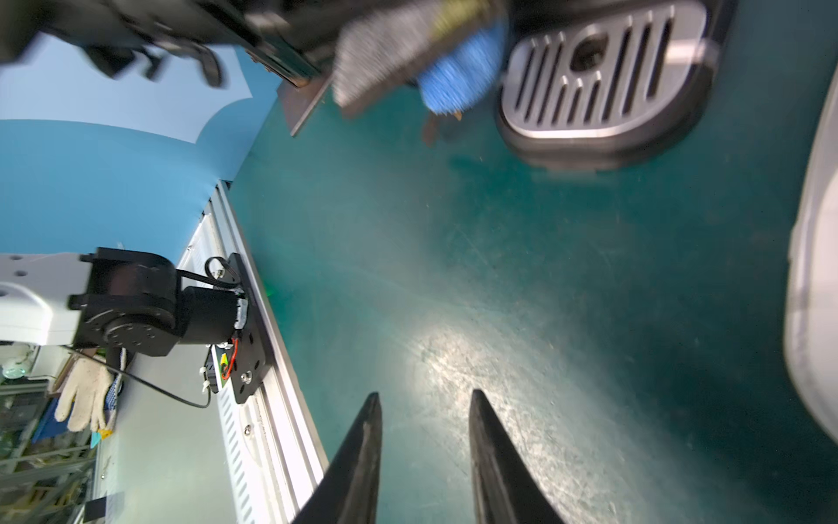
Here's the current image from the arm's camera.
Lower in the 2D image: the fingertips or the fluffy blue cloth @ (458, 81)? The fingertips are lower in the 2D image.
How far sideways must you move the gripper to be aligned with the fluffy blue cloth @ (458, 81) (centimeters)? For the fluffy blue cloth @ (458, 81): 2.1 centimeters to the right.
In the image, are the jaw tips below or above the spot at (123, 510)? The jaw tips appear above the spot at (123, 510) in the image.
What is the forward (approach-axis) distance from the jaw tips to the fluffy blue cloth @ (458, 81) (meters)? It's 0.120 meters.
